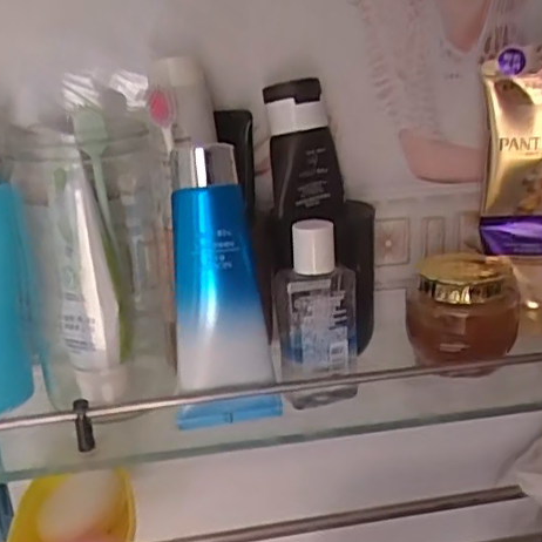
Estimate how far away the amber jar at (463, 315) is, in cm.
44.5
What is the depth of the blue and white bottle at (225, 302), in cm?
39.0
